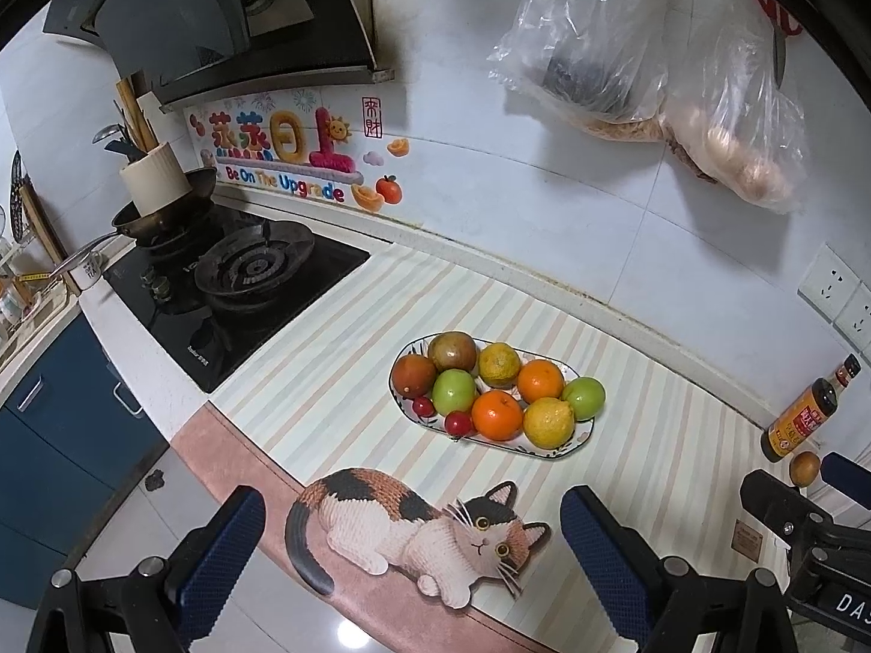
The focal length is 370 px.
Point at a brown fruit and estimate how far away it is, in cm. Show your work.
Position in the image: (413, 373)
Endpoints: (402, 397), (423, 355)
Size in pixels = sqrt((423 - 402)**2 + (397 - 355)**2) = 47 px
Real size ~ 5.7 cm
Depth = focal length * real size / size in pixels = 370 * 5.7 / 47 = 44.9 cm
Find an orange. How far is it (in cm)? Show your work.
Position in the image: (496, 413)
Endpoints: (471, 415), (522, 415)
Size in pixels = 522 - 471 = 51 px
Real size ~ 6.1 cm
Depth = focal length * real size / size in pixels = 370 * 6.1 / 51 = 44.3 cm
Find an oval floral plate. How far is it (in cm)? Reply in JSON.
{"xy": [583, 430], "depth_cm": 43.5}
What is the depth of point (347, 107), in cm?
53.5
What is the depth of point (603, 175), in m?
0.397
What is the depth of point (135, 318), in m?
0.623
